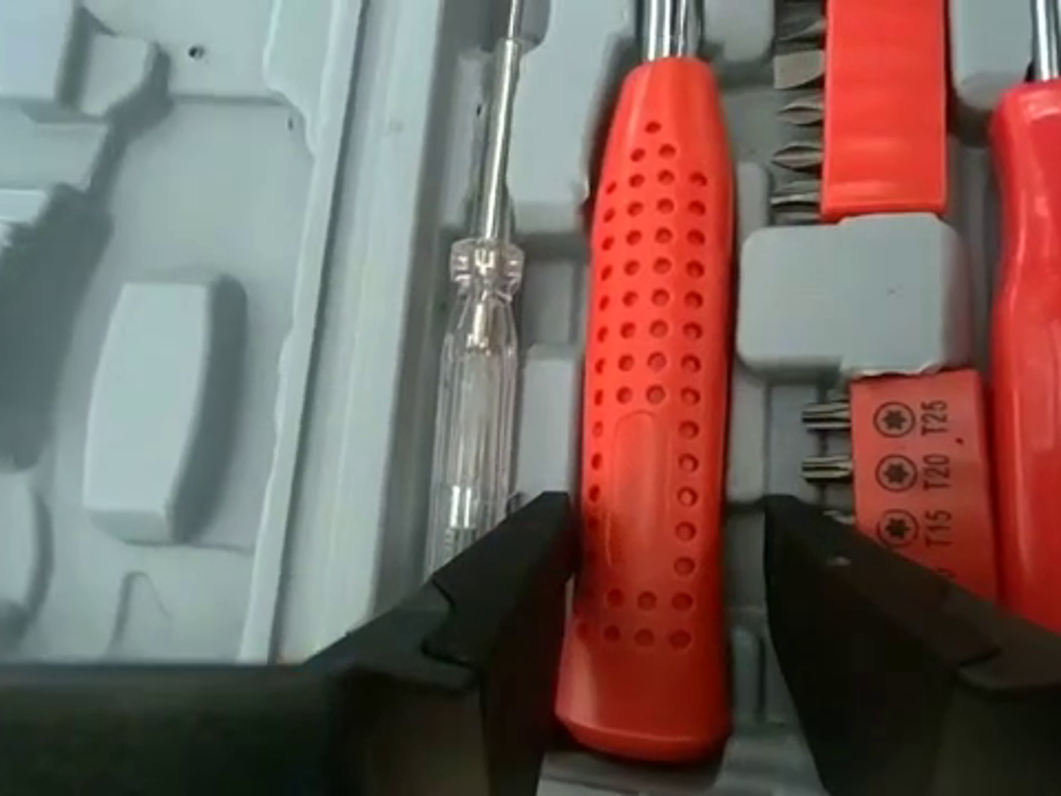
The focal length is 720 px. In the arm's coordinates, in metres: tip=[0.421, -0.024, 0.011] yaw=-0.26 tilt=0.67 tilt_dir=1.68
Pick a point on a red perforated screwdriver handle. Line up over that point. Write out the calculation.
Red perforated screwdriver handle: pixel (648, 332)
Spot straight below the gripper: (675, 529)
Offset right in the picture ≈ -0.001 m
Offset up in the picture ≈ 0.027 m
Picture right, in the arm's axes = (cos(yaw), sin(yaw)) = (cos(-0.26), sin(-0.26)) = (0.966, -0.257)
Picture up, in the arm's axes = (-sin(yaw), cos(yaw)) = (0.257, 0.966)
Move = offset right * picture right + offset up * picture up = -0.001 * (0.966, -0.257) + 0.027 * (0.257, 0.966) = (0.006, 0.026) m
Goal = tip + move = (0.421, -0.024) + (0.006, 0.026) = (0.427, 0.002) m
Distance to move = sqrt(0.006^2 + 0.026^2) = 0.027 m
Already lined up (within 0.02 m)? 0.027 >= 0.02, so no
